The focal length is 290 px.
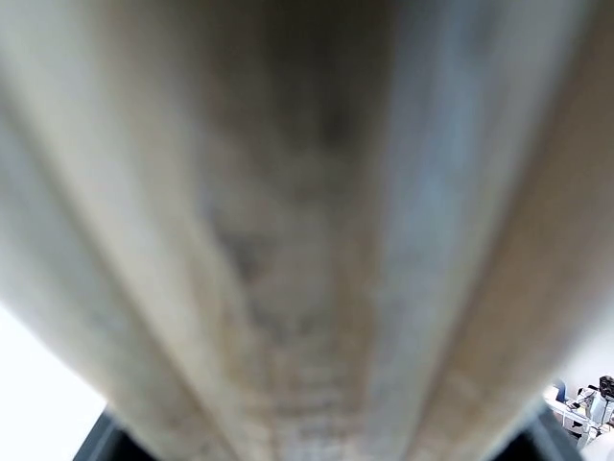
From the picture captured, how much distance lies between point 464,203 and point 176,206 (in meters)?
0.087

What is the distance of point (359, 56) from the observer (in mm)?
71

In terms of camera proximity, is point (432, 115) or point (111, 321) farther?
point (111, 321)

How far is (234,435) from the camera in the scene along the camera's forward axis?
86 mm

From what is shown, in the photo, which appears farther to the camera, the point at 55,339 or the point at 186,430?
the point at 55,339

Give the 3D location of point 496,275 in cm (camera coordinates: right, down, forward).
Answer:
(5.1, 0.7, 8.4)

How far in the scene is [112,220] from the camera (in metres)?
0.100

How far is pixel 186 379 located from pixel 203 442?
0.018 meters

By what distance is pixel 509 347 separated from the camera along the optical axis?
86 millimetres

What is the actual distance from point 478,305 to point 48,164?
0.149 metres

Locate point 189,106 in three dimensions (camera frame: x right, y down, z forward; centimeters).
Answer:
(-3.6, -4.1, 8.3)

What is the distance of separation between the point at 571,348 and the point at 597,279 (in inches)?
0.92

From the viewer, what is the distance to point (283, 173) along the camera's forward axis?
0.278ft

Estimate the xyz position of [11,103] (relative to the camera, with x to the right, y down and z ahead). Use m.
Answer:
(-0.104, -0.050, 0.097)

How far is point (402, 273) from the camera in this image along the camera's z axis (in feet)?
0.277

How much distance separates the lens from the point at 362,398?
8.5 centimetres

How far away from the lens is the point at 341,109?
77 millimetres

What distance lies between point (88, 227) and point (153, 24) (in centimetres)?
7.3

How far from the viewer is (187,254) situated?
0.305 feet

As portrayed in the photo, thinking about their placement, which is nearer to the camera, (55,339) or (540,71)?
(540,71)

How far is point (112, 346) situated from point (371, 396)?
8.5 cm
